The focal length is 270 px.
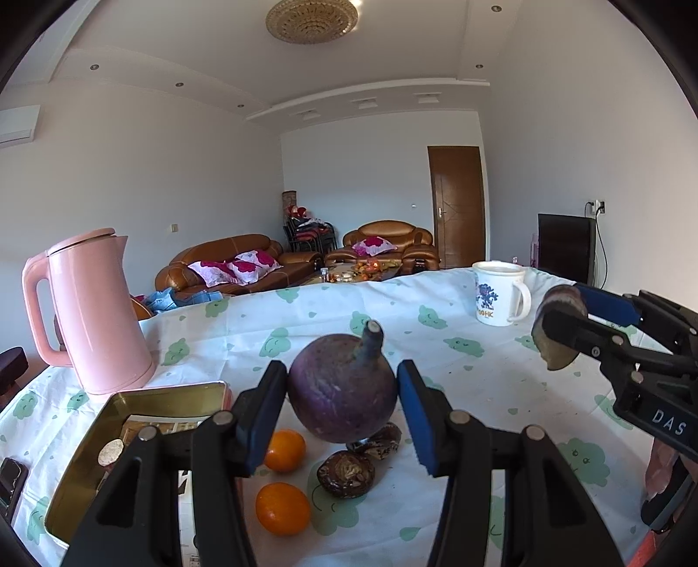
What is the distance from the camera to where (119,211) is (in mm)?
1735

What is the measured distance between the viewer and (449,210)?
3.87 metres

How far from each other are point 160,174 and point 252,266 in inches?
59.32

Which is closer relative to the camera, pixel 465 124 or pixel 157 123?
pixel 157 123

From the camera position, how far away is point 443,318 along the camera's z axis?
45.0cm

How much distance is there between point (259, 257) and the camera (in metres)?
3.01

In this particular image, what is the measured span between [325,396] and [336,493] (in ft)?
0.36

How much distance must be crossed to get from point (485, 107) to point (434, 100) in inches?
31.53

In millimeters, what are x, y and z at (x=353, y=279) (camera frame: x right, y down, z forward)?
(90, -145, 2024)

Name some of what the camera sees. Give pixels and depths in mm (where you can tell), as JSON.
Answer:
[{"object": "pink kettle", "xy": [94, 314]}, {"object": "stem", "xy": [371, 339], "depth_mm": 97}, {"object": "white mug", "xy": [500, 292], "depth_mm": 372}, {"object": "gold tin", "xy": [83, 480]}]

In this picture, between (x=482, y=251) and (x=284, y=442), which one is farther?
(x=482, y=251)

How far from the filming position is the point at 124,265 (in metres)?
1.86

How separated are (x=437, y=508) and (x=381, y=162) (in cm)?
450.8

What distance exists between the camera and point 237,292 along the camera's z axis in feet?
7.06

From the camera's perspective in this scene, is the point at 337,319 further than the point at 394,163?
No

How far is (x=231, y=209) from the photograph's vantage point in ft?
10.76

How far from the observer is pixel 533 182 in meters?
2.05

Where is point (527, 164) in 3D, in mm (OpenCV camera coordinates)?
(2018, -1457, 2108)
